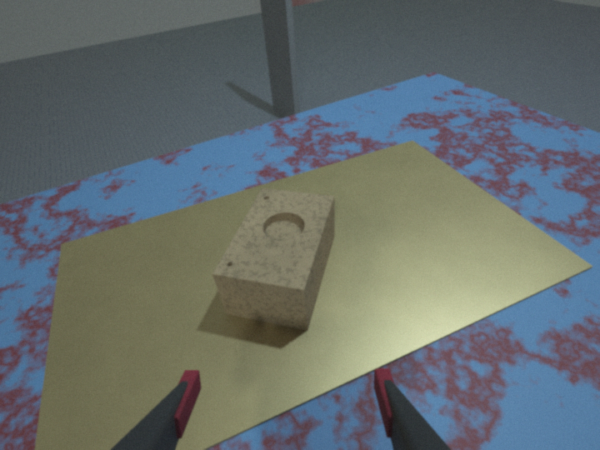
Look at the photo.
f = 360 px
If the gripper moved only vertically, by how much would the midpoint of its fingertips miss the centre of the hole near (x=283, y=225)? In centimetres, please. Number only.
15.0

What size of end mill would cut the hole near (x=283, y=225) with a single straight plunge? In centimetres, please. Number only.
3.6

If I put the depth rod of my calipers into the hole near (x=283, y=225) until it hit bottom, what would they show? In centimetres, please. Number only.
0.8

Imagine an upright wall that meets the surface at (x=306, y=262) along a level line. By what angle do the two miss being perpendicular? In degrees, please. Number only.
0

